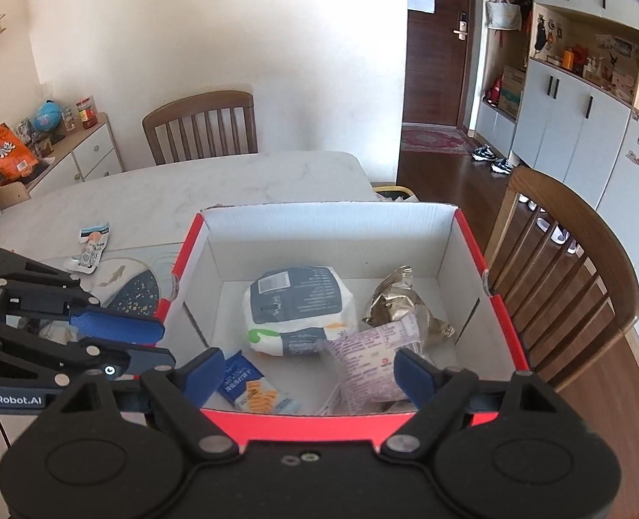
the point at column 227, row 44 distance from lens (cm): 99
the point at column 68, row 318 / the point at column 329, row 165 distance (cm): 55
more remote of the point at column 379, row 280 and the point at column 329, row 165: point at column 329, row 165
the point at column 385, row 223 rearward offset from the point at column 68, row 318 (cm): 19
the point at column 544, row 92 depth (from camera) (cm): 153
line length the point at column 490, row 86 to the point at column 379, row 280 (cm): 288
the point at column 490, row 86 z-depth (cm): 227
